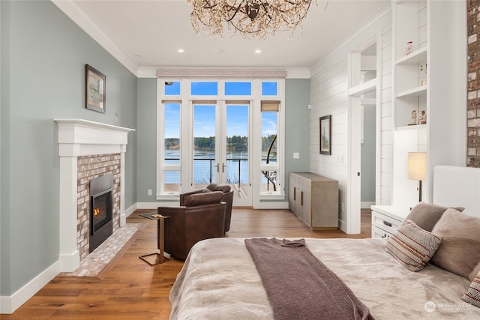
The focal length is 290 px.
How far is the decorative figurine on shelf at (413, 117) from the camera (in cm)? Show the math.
Edge pixels: (412, 110), (412, 125)
True span: about 15.7 cm
Span in pixels = 125 - 110 = 15 px
Depth = focal length * true span / span in pixels = 290 * 15.7 / 15 = 303.5 cm
